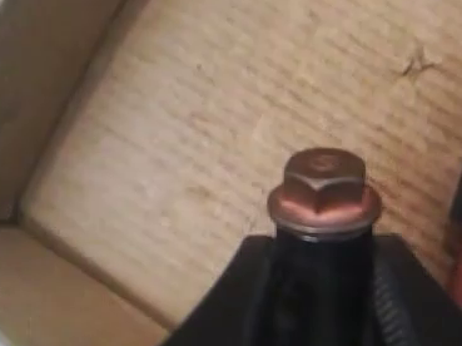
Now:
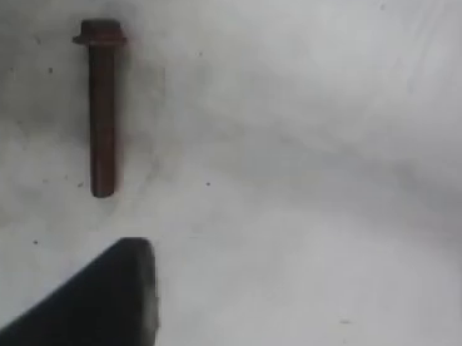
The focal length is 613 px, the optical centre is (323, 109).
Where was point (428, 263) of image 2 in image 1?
out of view
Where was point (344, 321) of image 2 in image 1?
out of view
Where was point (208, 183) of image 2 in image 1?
out of view
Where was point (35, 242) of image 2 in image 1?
out of view
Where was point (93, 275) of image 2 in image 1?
on the gripper
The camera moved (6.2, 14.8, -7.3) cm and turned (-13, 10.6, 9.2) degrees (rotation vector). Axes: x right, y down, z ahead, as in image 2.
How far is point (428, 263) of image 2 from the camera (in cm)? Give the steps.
In image 1: out of view, so can't triangulate
Depth: about 27.8 cm
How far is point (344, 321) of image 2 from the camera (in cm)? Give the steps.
In image 1: out of view, so can't triangulate
Depth: about 27.8 cm
